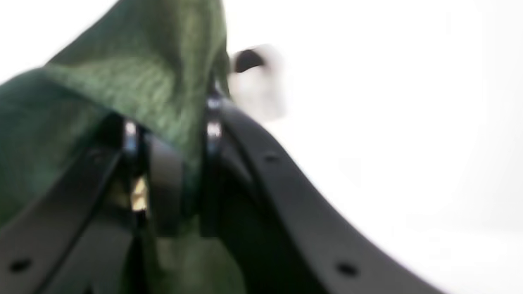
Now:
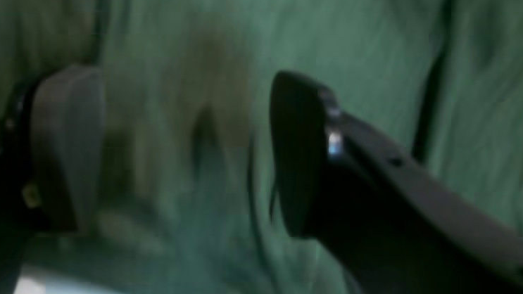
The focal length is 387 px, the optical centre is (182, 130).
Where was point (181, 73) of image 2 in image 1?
out of view
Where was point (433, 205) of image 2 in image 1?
on the gripper
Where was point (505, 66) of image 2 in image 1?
out of view
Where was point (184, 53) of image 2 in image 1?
out of view
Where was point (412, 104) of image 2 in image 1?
out of view
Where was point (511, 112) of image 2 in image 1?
out of view
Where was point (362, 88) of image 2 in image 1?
out of view
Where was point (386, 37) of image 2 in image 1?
out of view
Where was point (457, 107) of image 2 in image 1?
out of view
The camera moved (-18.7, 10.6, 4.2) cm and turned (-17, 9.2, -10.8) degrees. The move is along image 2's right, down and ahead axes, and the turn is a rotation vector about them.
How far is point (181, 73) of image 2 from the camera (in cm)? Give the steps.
In image 1: out of view, so can't triangulate
Estimated depth ≈ 17.0 cm
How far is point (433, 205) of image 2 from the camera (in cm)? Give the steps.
In image 1: it moves with the camera, so can't triangulate
Estimated depth ≈ 6.3 cm
